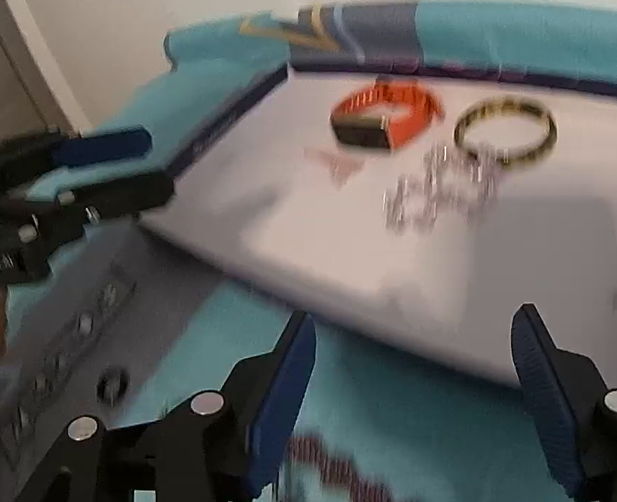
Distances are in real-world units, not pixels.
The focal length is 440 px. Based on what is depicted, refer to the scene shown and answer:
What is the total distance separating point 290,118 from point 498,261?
0.700ft

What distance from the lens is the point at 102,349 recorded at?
250 millimetres

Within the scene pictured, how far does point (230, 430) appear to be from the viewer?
3.16 inches

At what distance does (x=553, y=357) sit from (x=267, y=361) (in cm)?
6.3

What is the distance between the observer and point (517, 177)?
0.210 meters

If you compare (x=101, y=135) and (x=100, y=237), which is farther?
(x=100, y=237)

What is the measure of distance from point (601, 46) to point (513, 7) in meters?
0.075

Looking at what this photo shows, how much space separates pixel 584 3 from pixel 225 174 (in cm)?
29.2

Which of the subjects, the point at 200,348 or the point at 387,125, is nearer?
the point at 200,348

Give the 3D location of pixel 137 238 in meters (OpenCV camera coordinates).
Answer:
(-0.129, -0.007, 0.313)

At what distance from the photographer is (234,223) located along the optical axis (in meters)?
0.276

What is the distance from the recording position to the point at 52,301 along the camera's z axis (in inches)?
12.06

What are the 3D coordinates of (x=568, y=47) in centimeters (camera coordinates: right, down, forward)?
(17.9, -14.5, 24.8)

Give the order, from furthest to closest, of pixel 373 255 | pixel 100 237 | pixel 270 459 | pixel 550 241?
pixel 100 237
pixel 373 255
pixel 550 241
pixel 270 459

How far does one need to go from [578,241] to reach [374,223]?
104 mm

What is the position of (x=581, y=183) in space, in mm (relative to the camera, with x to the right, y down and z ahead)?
(137, -33, 191)

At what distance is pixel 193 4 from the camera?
21.09 inches

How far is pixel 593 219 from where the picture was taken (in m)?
0.176

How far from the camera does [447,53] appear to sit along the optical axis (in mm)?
323

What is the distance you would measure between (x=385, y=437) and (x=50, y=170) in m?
0.216

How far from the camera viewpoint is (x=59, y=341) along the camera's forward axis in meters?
0.271

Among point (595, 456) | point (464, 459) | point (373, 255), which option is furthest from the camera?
point (373, 255)

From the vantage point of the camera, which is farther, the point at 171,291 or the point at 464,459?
the point at 171,291
